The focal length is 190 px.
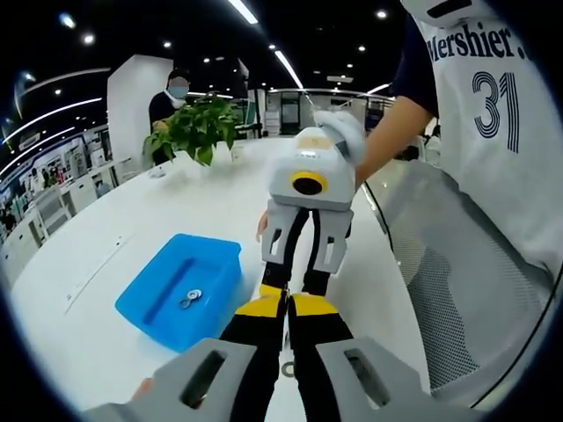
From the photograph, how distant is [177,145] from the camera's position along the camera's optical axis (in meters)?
0.540

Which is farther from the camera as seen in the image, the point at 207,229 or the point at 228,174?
the point at 228,174

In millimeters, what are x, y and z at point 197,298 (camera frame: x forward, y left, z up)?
(218, 121, -121)

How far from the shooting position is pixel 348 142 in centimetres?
14.1

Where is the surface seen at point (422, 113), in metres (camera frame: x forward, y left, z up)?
(0.203, -0.222, 0.157)

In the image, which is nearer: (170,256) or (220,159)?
(170,256)

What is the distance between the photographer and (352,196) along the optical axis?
0.154m

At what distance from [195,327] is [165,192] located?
1.921 ft

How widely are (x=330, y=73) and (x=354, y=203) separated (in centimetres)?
563.3

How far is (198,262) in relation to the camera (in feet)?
0.928

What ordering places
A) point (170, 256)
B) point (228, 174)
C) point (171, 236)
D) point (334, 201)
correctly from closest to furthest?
point (334, 201)
point (170, 256)
point (171, 236)
point (228, 174)

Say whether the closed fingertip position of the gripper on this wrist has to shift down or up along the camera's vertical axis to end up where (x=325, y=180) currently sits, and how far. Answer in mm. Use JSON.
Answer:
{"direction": "up", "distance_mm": 83}

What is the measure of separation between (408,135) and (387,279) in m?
0.225

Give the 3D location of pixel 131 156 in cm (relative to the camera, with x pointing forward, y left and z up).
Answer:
(204.1, 234.9, 86.1)

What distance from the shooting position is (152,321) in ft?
0.561

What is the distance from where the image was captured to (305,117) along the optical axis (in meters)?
5.376

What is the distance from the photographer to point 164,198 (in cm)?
53.5

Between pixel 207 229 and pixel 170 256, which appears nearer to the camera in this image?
pixel 170 256

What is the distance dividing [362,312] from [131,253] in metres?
0.438

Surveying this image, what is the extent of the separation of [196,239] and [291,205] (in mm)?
174

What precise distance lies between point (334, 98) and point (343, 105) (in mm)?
349

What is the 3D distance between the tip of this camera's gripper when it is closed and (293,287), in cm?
14.0

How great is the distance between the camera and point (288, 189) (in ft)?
0.513

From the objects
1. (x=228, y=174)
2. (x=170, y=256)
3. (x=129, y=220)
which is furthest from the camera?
(x=228, y=174)

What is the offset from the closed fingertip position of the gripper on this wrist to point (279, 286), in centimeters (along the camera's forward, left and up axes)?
(4.4, 0.8, -0.9)

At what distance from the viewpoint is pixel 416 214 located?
30.9 centimetres

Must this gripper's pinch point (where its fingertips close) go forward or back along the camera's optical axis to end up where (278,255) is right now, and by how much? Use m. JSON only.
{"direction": "forward", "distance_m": 0.056}
